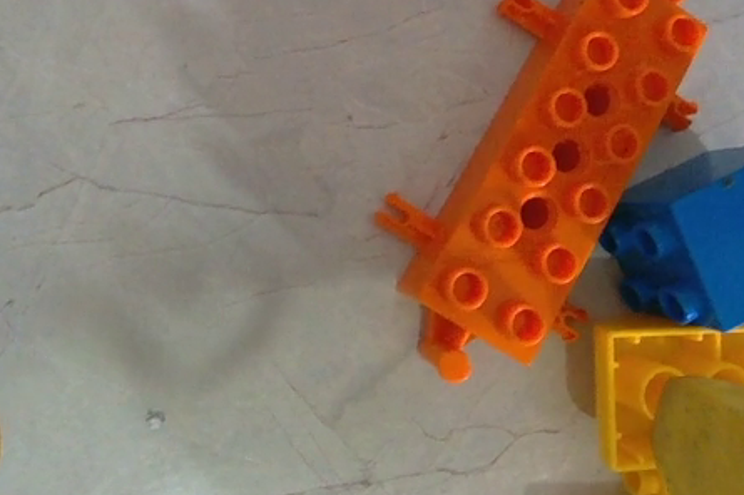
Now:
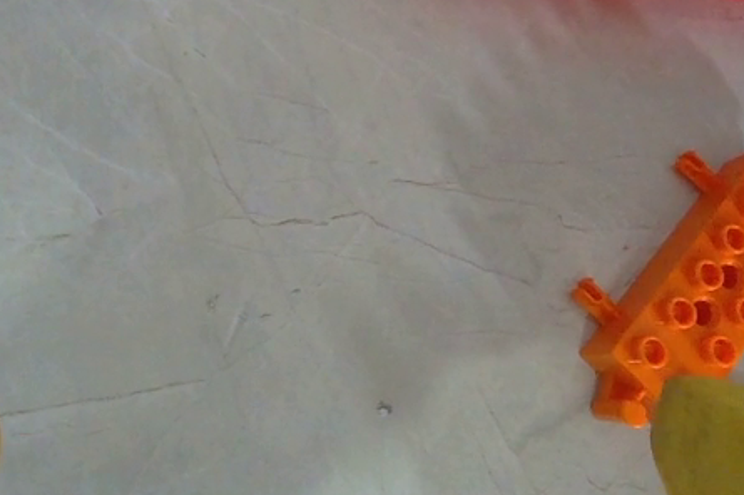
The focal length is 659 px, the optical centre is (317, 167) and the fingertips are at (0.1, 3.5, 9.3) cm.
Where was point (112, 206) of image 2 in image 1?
out of view
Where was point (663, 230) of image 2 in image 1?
[492, 100]
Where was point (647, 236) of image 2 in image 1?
[472, 114]
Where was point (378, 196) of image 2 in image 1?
[96, 150]
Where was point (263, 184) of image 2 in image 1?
out of view
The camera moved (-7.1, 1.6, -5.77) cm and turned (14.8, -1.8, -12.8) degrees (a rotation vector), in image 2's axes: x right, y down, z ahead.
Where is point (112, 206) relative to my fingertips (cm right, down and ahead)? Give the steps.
In image 1: out of view, so can't triangulate
Estimated depth ≈ 20.2 cm
Right of the camera = (x − centre x) × depth ÷ focal length = (112 − 317) × 20.2 ÷ 659 = -6.3 cm
Down from the camera = (y − centre y) × depth ÷ focal length = (206 − 167) × 20.2 ÷ 659 = 1.2 cm
From the fingertips = (right, down, depth) − fingertips = (-6.3, 1.2, 20.2) − (0.1, 3.5, 9.3) = (-6.4, -2.3, 10.9) cm
Would closing now pinch that exact spot? no
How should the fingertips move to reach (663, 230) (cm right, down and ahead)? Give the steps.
In image 1: (492, 100)
Lens distortion: small
Without the rotation = (492, 100) rotated by (-14.8, 1.8, 12.8) degrees = (509, 314)
Disparity in x = 509 − 663 = -154 px
Pixels from centre = 509 − 317 = 192 px
Depth = (focal length × move right − pixels from centre × move ahead) ÷ disparity = (659 × (-7.1) − 192 × (-5.77)) ÷ (-154) = (-4678.9 − (-1107.84)) ÷ (-154) = -3571.06 ÷ (-154) = 23.2 cm
Right of the camera = (x − centre x) × depth ÷ focal length = (663 − 317) × 23.2 ÷ 659 = 12.2 cm
Down from the camera = (y − centre y) × depth ÷ focal length = (230 − 167) × 23.2 ÷ 659 = 2.2 cm
From the fingertips = (right, down, depth) − fingertips = (12.2, 2.2, 23.2) − (0.1, 3.5, 9.3) = (12.1, -1.3, 13.9) cm
Would closing now pinch that exact spot? no
